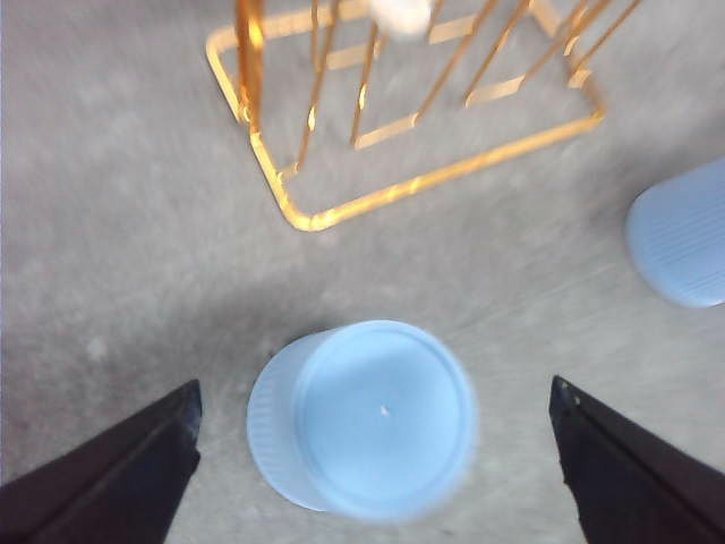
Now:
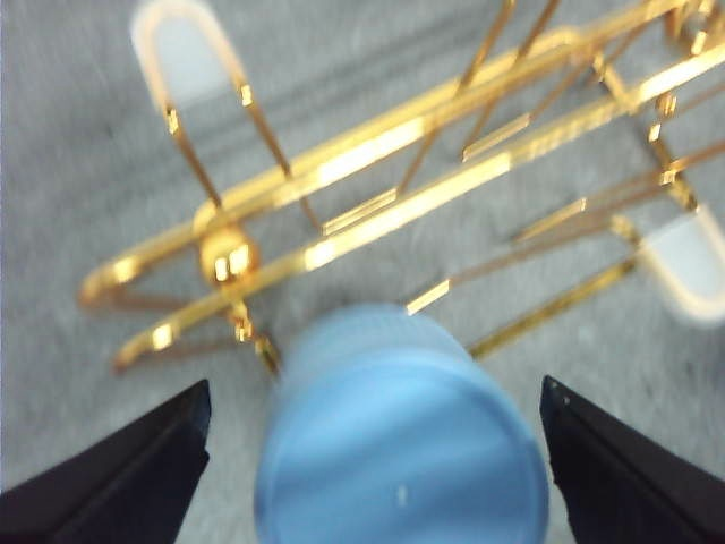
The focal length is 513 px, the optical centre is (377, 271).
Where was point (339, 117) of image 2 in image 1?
out of view
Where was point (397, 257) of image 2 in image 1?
[371, 100]
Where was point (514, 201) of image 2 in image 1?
[467, 78]
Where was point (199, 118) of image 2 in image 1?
out of view
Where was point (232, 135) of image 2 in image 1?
out of view
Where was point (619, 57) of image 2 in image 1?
out of view
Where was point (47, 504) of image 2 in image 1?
on the gripper
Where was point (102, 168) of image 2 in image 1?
out of view
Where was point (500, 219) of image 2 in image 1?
[455, 88]
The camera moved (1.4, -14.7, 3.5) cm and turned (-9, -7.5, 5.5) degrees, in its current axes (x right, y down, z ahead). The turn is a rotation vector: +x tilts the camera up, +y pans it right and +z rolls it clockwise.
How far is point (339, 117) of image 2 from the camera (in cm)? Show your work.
In image 1: out of view, so can't triangulate
Estimated depth ≈ 26.8 cm
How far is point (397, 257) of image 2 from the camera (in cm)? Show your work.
In image 1: (371, 100)
Lens distortion: small
With the camera's turn undone = (371, 100) rotated by (9, 7.5, -5.5) degrees = (419, 2)
Parallax in y = 2 - 257 = -255 px
Pixels from centre = 2 - 271 = -269 px
Depth = (focal length * move down - pixels from centre * move ahead) / parallax = (513 * (-14.7) - (-269) * 3.5) / (-255) = (-7541.1 - (-941.5)) / (-255) = -6599.6 / (-255) = 25.9 cm
